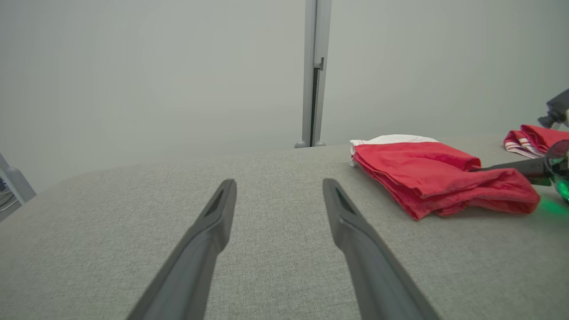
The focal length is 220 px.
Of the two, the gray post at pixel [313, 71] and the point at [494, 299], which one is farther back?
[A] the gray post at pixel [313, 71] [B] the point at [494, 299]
[A] the gray post at pixel [313, 71]
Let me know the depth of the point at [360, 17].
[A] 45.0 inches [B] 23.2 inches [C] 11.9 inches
[B] 23.2 inches
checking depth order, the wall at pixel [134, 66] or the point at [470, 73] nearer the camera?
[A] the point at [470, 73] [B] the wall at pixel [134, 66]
[B] the wall at pixel [134, 66]
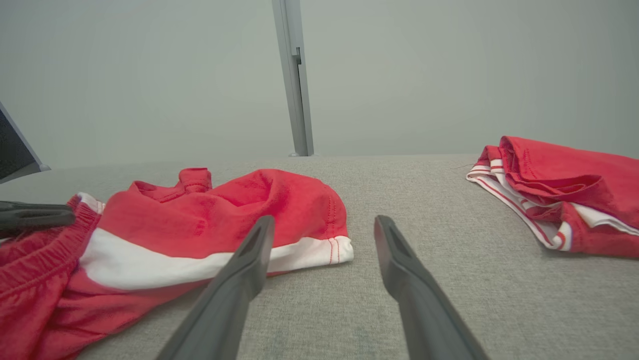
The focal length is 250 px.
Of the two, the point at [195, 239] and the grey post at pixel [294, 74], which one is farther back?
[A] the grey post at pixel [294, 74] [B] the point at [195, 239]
[A] the grey post at pixel [294, 74]
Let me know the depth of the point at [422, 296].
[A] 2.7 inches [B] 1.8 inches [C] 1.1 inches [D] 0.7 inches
[A] 2.7 inches
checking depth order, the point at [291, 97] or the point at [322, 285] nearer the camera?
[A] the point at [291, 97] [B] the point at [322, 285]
[B] the point at [322, 285]
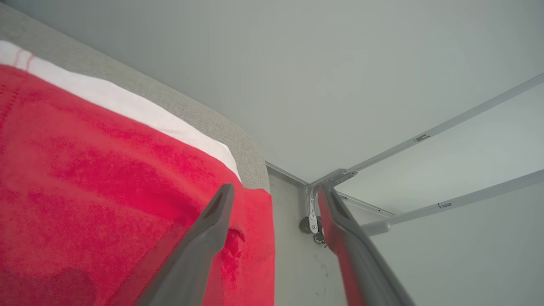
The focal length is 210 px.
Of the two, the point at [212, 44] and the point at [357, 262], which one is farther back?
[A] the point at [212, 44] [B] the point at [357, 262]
[A] the point at [212, 44]
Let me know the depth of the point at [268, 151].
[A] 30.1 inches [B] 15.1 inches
[A] 30.1 inches
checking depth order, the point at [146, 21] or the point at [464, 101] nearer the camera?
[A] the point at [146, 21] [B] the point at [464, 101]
[A] the point at [146, 21]
